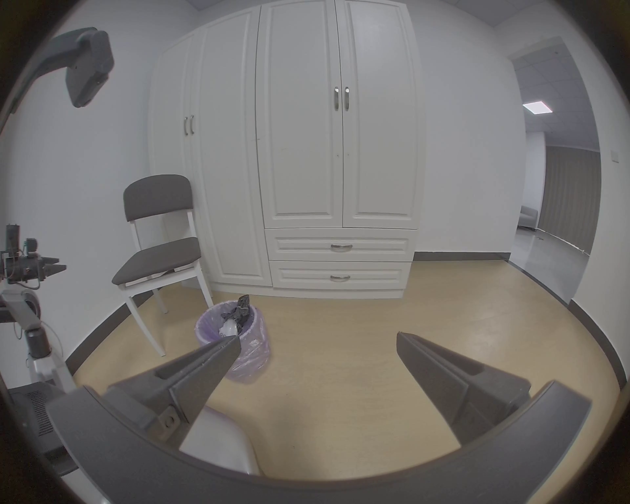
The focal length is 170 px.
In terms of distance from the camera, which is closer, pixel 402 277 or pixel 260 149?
pixel 260 149

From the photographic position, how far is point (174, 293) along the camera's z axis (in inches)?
40.59

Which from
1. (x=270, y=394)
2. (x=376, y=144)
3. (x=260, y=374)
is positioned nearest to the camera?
(x=270, y=394)

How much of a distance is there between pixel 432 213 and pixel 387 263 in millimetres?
800

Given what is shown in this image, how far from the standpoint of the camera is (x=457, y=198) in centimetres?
115.6

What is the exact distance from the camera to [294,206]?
80.7cm

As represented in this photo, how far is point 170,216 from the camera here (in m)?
0.88

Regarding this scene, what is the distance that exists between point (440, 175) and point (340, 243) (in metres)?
1.07

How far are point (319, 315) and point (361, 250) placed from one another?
0.41 metres

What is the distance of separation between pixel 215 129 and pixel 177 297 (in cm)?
111.7

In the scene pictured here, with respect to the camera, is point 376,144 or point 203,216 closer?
point 376,144

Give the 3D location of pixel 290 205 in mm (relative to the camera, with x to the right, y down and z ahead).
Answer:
(-118, -226, 807)

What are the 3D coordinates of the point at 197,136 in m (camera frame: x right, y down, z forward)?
(-0.622, -0.617, 0.680)

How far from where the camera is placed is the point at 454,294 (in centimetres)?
96.3

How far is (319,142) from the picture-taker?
0.68 meters

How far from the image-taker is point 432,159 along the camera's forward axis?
1070 mm

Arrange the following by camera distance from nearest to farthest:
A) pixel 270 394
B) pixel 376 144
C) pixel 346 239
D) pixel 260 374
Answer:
pixel 270 394
pixel 260 374
pixel 376 144
pixel 346 239

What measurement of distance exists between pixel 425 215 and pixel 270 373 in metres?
1.51

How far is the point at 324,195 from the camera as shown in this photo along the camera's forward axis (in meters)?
0.77

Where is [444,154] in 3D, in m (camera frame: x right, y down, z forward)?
(1.033, -0.776, 1.034)

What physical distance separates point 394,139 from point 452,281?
44.48 inches

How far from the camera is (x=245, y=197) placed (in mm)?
804

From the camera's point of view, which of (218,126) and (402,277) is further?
(402,277)
